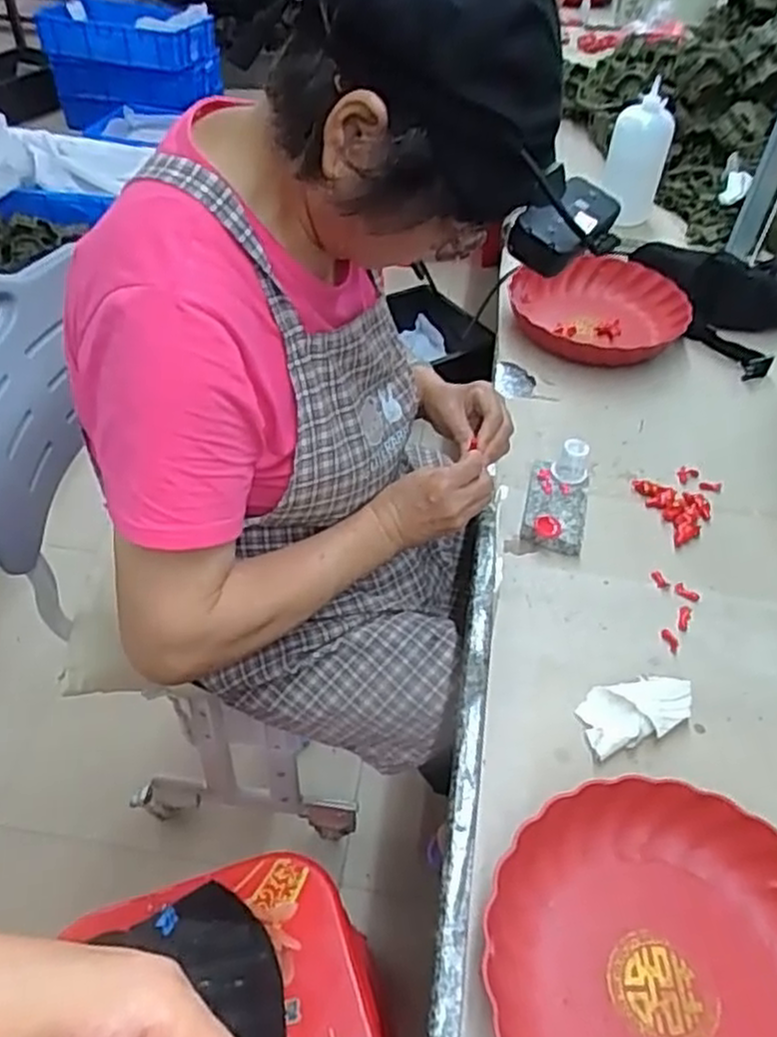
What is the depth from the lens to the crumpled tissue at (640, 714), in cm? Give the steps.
Opposite edges: (583, 731), (691, 687)
Real size parallel to the image plane ≈ 9.6 cm
Size in pixels = √((691 − 583)² + (731 − 687)²) = 117 px
Focal length ≈ 750 px
Depth = focal length × real size ÷ size in pixels = 750 × 9.6 ÷ 117 = 61.5 cm
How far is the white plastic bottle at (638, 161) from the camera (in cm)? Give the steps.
Opposite edges: (660, 76), (616, 225)
Real size parallel to the image plane ≈ 26.2 cm
Size in pixels = √((660 − 616)² + (225 − 76)²) = 155 px
Depth = focal length × real size ÷ size in pixels = 750 × 26.2 ÷ 155 = 126.8 cm
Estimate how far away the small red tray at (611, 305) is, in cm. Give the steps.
Opposite edges: (511, 311), (692, 311)
Real size parallel to the image plane ≈ 25.2 cm
Size in pixels = 692 − 511 = 181 px
Depth = focal length × real size ÷ size in pixels = 750 × 25.2 ÷ 181 = 104.4 cm
